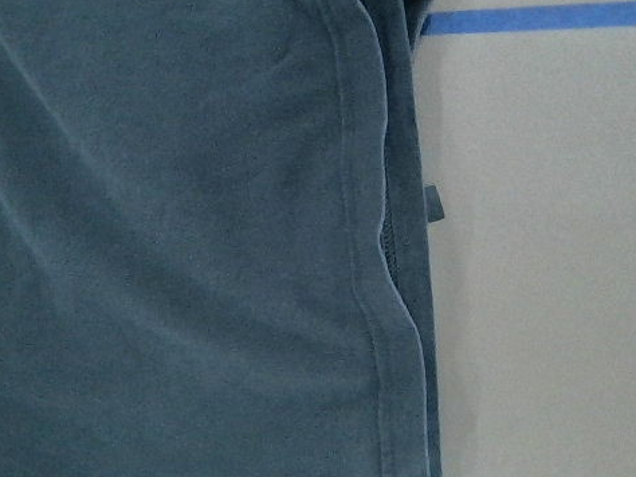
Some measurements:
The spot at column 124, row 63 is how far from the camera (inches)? Maybe 13 in.
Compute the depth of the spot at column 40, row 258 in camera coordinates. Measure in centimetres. Around 34 cm.
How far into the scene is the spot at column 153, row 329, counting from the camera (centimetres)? I'd estimate 32 cm.
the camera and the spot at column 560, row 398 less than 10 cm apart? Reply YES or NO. NO
